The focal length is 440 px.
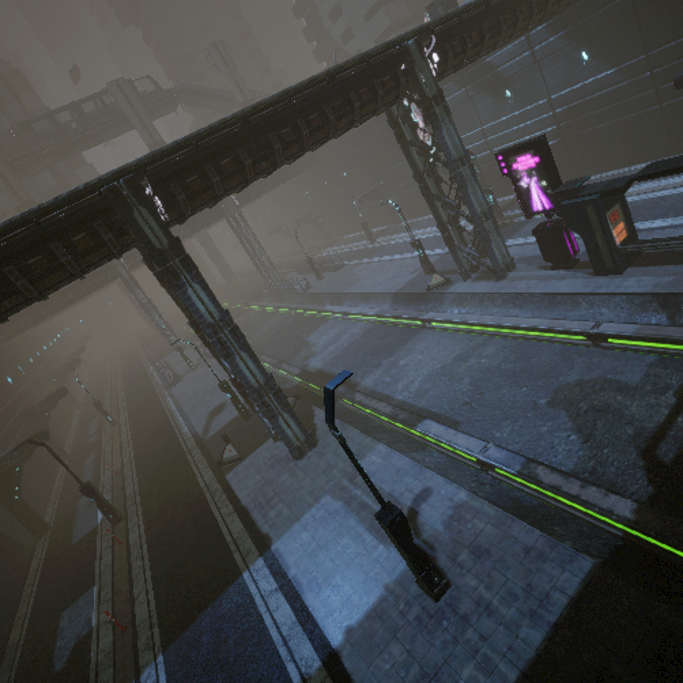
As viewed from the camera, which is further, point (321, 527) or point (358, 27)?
point (358, 27)

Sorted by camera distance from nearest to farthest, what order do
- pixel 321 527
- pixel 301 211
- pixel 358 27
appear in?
pixel 321 527 < pixel 358 27 < pixel 301 211

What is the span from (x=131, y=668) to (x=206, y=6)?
284ft

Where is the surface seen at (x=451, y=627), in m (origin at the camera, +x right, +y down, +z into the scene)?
(2.31, 5.97, 9.48)

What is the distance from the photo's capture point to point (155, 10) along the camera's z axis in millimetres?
65270

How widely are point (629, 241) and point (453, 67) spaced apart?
1133cm

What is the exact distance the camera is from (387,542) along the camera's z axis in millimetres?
12212

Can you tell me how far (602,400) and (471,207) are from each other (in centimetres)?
1116

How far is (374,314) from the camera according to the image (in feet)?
94.7

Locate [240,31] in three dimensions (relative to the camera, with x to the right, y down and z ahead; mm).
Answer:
(-17170, -52761, 71292)

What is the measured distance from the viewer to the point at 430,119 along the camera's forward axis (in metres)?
19.2

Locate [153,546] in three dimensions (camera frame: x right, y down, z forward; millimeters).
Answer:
(-7543, 8163, 18196)

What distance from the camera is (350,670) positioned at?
988 cm

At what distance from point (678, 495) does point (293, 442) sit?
12254 mm

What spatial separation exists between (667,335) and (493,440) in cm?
640

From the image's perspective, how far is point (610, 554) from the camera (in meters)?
9.79

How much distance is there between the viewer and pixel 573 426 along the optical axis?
534 inches

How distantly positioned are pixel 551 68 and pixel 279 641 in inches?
1296

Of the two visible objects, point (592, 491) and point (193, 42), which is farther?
point (193, 42)

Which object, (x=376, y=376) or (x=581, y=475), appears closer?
(x=581, y=475)

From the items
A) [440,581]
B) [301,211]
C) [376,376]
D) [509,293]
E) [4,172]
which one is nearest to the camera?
[440,581]

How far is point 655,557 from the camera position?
9497 mm

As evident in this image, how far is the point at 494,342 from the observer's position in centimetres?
1988
